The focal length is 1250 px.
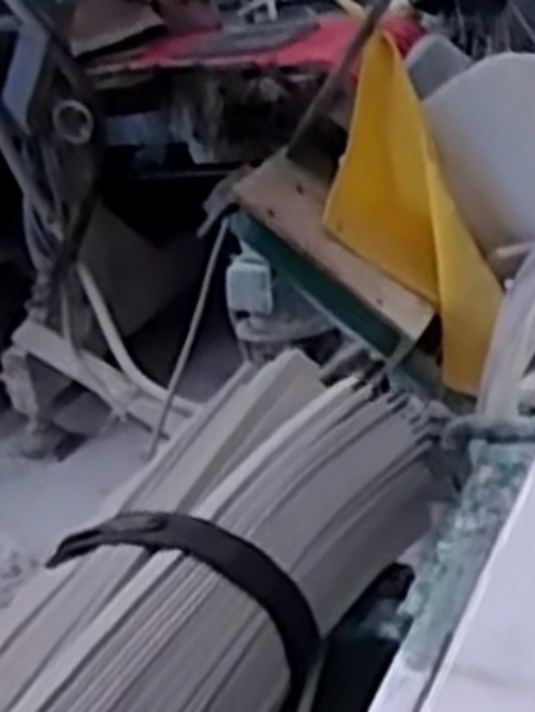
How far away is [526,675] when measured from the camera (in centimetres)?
94.2

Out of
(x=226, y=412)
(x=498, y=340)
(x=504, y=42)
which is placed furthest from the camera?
(x=504, y=42)

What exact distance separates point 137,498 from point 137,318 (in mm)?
1503

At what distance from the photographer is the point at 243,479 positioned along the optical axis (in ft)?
4.153

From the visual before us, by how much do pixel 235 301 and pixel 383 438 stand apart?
0.995m

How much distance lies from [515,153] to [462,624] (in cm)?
69.6

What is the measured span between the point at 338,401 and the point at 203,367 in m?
1.074

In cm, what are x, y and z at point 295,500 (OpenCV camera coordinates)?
(2.9, 13.8, 123.8)

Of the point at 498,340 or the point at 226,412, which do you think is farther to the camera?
the point at 498,340

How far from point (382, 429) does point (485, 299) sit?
29.8 cm

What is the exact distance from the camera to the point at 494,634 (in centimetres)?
99.2

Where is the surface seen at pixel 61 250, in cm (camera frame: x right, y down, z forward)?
(-42.0, -22.1, 262.9)

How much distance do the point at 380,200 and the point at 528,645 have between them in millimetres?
674

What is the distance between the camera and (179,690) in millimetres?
1101

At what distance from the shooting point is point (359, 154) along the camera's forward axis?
1.497m

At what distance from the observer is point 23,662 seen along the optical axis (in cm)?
112.9

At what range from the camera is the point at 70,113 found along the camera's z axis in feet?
8.032

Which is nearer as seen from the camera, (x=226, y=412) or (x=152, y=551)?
(x=152, y=551)

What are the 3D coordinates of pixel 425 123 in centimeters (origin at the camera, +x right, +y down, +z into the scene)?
(19.2, -28.4, 149.6)

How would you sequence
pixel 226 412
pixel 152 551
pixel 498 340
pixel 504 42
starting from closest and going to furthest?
pixel 152 551, pixel 226 412, pixel 498 340, pixel 504 42

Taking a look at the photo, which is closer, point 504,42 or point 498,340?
point 498,340

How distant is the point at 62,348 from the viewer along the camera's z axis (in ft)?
8.637

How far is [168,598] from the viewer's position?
1140mm
